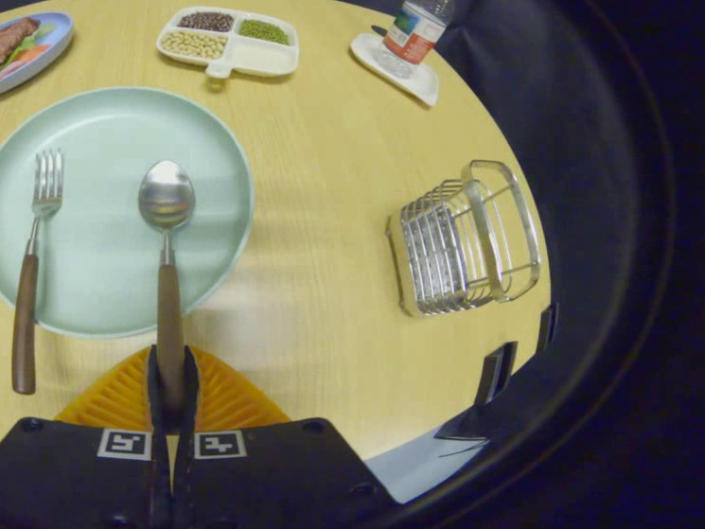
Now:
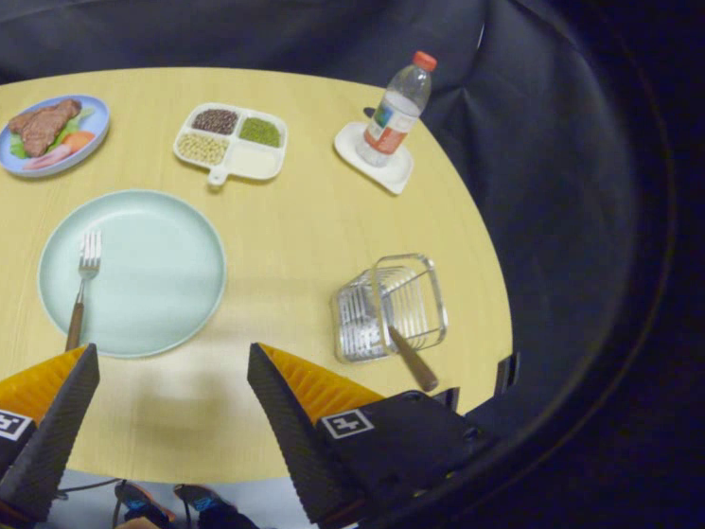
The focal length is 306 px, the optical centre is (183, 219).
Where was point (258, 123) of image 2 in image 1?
[260, 24]
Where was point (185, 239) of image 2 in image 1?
[182, 146]
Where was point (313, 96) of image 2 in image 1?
[314, 9]
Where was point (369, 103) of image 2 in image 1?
[376, 22]
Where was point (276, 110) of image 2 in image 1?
[278, 15]
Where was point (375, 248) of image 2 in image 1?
[421, 164]
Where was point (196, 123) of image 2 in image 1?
[182, 23]
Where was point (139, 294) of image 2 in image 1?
[122, 229]
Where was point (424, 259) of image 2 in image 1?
[507, 172]
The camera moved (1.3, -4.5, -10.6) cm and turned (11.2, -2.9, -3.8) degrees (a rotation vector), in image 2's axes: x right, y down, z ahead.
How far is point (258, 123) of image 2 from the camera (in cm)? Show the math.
In image 1: (260, 24)
Lens distortion: too large to triangulate
Depth ≈ 47.1 cm
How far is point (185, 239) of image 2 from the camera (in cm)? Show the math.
In image 1: (182, 146)
Lens distortion: too large to triangulate
Depth ≈ 35.2 cm
